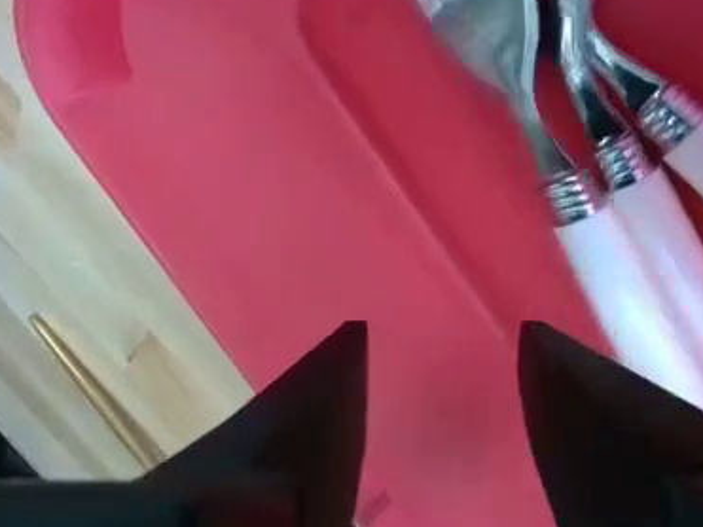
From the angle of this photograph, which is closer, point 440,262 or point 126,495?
point 126,495

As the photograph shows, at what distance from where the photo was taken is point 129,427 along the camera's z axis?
0.320m

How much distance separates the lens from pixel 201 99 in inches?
5.35

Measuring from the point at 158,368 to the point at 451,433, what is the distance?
0.560 feet

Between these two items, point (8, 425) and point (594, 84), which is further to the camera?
point (8, 425)

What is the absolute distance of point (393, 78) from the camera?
14.9 cm

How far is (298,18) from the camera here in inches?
6.10

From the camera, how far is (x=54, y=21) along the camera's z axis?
0.372 feet

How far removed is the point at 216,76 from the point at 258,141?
17mm

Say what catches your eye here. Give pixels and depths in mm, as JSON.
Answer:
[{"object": "red bin", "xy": [175, 158], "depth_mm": 127}]

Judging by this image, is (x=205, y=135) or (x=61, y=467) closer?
(x=205, y=135)

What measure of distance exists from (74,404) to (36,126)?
6.45 inches

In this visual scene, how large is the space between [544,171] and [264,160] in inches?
2.47

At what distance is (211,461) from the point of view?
0.063 m

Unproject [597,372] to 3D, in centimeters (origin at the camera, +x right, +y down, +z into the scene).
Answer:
(3.3, 1.4, 8.0)

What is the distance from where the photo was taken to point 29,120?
0.810ft

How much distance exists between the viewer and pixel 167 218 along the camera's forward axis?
0.122 metres

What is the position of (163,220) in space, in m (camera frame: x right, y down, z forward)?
(-0.036, -0.008, 0.121)
